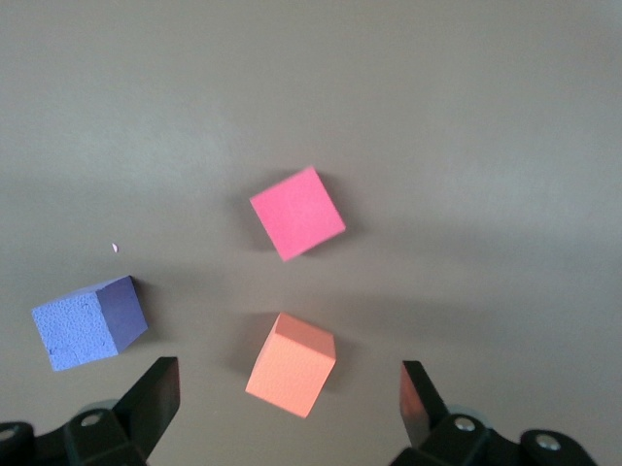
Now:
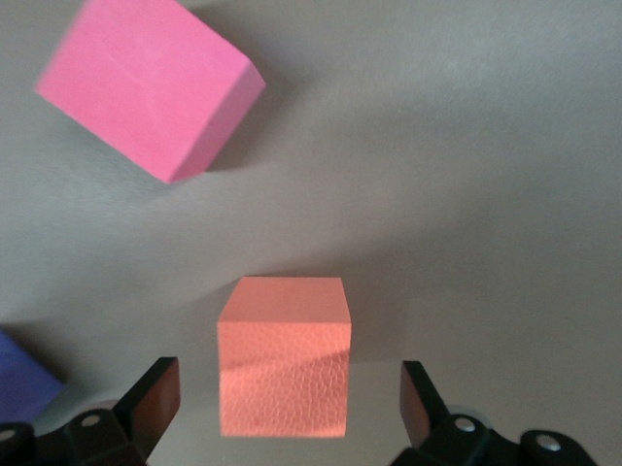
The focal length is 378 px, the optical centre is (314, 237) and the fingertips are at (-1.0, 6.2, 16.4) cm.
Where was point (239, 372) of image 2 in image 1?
[270, 361]
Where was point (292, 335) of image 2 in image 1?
[305, 354]
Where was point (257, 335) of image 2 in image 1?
[288, 347]
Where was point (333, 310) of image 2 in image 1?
[327, 349]
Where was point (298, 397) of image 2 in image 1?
[293, 386]
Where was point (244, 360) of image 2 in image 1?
[276, 356]
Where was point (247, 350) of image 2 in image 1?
[280, 352]
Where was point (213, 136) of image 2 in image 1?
[312, 246]
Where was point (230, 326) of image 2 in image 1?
[278, 337]
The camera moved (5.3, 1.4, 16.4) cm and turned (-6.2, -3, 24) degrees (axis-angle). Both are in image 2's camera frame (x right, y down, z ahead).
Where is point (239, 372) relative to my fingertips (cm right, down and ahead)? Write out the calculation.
In image 1: (270, 361)
Lens distortion: small
With the camera's turn undone = (270, 361) rotated by (6.2, 3, -24) degrees = (335, 321)
Disparity in x = 335 − 239 = 96 px
Pixels from centre = 335 − 314 = 21 px
Depth = (focal length × move right − pixels from centre × move ahead) ÷ disparity = (378 × 5.3 − 21 × 16.4) ÷ 96 = (2003.4 − 344.4) ÷ 96 = 1659 ÷ 96 = 17.3 cm
Right of the camera = (x − centre x) × depth ÷ focal length = (239 − 314) × 17.3 ÷ 378 = -3.4 cm
Down from the camera = (y − centre y) × depth ÷ focal length = (372 − 237) × 17.3 ÷ 378 = 6.2 cm
From the fingertips = (right, down, depth) − fingertips = (-3.4, 6.2, 17.3) − (-1.0, 6.2, 16.4) = (-2.4, 0.0, 0.9) cm
Between the fingers? maybe
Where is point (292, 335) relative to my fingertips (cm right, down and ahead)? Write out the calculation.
In image 1: (305, 354)
Lens distortion: small
With the camera's turn undone = (305, 354) rotated by (6.2, 3, -24) degrees = (363, 302)
Disparity in x = 363 − 292 = 71 px
Pixels from centre = 363 − 314 = 49 px
Depth = (focal length × move right − pixels from centre × move ahead) ÷ disparity = (378 × 5.3 − 49 × 16.4) ÷ 71 = (2003.4 − 803.6) ÷ 71 = 1199.8 ÷ 71 = 16.9 cm
Right of the camera = (x − centre x) × depth ÷ focal length = (292 − 314) × 16.9 ÷ 378 = -1.0 cm
Down from the camera = (y − centre y) × depth ÷ focal length = (335 − 237) × 16.9 ÷ 378 = 4.4 cm
From the fingertips = (right, down, depth) − fingertips = (-1.0, 4.4, 16.9) − (-1.0, 6.2, 16.4) = (0.0, -1.8, 0.5) cm
Between the fingers? maybe
